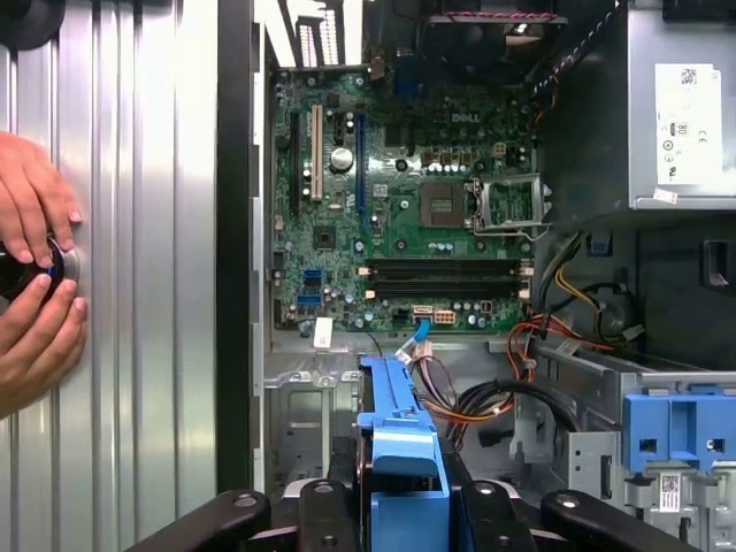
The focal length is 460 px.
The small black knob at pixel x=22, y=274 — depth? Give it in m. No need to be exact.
It's roughly 0.39 m from the lens.
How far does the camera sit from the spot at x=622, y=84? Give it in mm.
The depth is 296 mm.
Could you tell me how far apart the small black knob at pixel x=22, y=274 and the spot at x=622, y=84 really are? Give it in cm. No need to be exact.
Approximately 49 cm.
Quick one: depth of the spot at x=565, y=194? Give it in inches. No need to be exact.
It's roughly 15 in from the lens.
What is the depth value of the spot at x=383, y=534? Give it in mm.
That's 115 mm.
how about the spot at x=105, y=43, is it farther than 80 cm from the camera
Nope.
